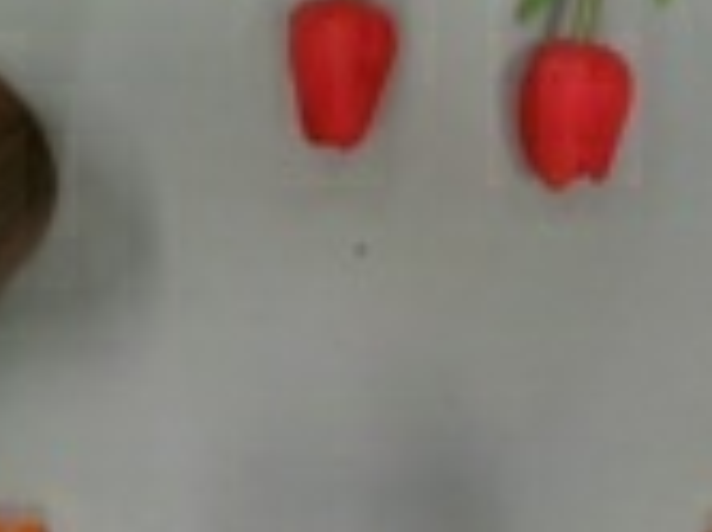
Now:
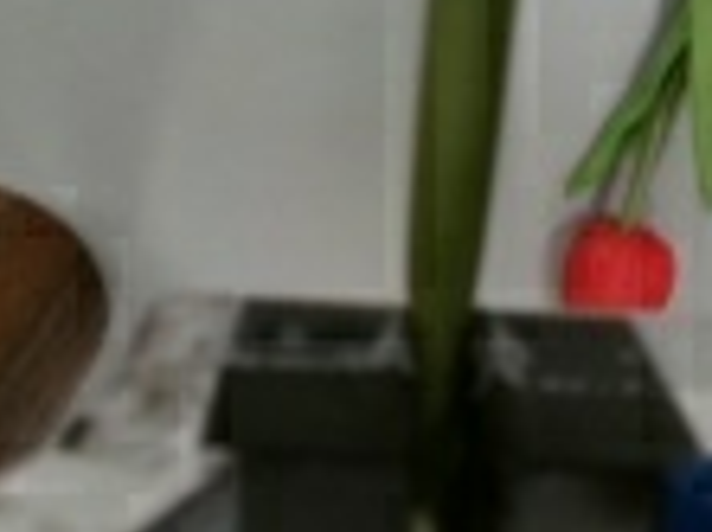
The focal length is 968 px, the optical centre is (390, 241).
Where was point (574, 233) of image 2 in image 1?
[529, 61]
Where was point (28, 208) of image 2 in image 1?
out of view
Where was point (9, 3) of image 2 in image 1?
out of view
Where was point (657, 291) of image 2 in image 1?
[614, 103]
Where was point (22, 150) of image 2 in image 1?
out of view
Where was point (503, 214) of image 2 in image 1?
[455, 44]
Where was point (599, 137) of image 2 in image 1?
out of view
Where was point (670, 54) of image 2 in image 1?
out of view
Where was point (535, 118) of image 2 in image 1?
out of view
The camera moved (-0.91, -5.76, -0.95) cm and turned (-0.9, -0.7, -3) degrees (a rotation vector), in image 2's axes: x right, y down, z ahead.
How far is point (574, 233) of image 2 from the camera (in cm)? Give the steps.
In image 1: (529, 61)
Lens distortion: small
With the camera's turn undone = (529, 61) rotated by (0.9, 0.7, 3) degrees = (551, 53)
Disparity in y = 53 - 233 = -180 px
Pixels from centre = 53 - 241 = -188 px
Depth = (focal length · move down - pixels from centre · move ahead) / disparity = (968 · (-5.76) - (-188) · (-0.95)) / (-180) = (-5575.68 - 178.6) / (-180) = -5754.28 / (-180) = 32.0 cm
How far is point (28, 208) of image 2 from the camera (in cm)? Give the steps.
In image 1: out of view, so can't triangulate
Estimated depth ≈ 31.9 cm
